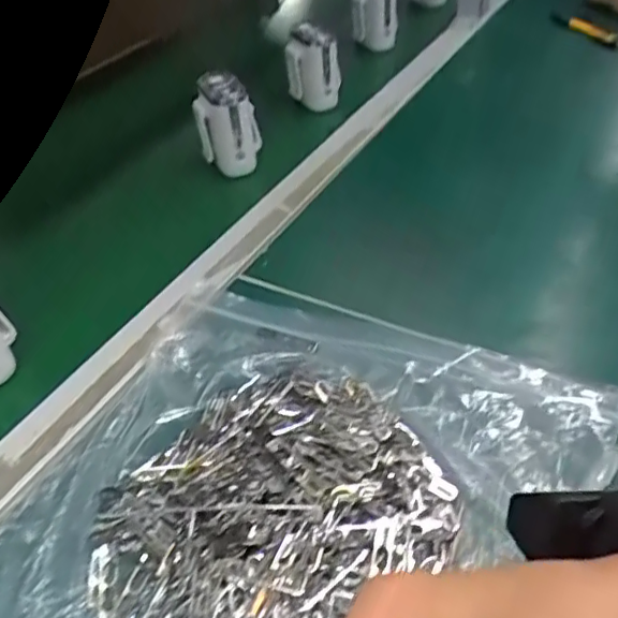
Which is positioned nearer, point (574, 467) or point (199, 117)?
point (574, 467)

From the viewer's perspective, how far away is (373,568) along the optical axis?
0.31m

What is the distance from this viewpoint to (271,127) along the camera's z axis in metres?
0.89

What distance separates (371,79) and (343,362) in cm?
70.1

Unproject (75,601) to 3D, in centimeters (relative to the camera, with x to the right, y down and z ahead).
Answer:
(-11.7, 14.6, 31.2)

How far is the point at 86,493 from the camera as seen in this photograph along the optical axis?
1.148 feet

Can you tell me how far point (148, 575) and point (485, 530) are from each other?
175mm

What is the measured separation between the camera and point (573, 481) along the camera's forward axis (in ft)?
1.12

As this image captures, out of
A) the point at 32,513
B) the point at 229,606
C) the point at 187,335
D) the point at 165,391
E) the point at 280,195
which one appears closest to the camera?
the point at 229,606

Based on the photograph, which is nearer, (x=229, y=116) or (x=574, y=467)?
(x=574, y=467)

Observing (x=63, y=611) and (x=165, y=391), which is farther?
(x=165, y=391)

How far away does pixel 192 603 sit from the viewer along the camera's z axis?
30.6 centimetres

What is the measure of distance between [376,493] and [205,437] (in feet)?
0.35

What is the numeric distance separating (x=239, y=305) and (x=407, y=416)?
5.93 inches

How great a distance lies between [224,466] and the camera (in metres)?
0.36

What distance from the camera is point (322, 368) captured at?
0.41 m

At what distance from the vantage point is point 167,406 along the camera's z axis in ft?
1.28

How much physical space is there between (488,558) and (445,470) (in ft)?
0.17

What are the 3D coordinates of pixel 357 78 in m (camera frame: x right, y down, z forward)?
(0.080, -0.375, 1.018)

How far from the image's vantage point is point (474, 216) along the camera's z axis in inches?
41.10

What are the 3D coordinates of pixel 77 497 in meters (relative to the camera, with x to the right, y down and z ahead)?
(-0.129, 0.105, 0.348)

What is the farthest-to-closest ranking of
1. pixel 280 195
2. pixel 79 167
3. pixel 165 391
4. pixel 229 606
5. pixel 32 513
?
pixel 79 167 → pixel 280 195 → pixel 165 391 → pixel 32 513 → pixel 229 606

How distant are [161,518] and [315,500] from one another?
84 millimetres
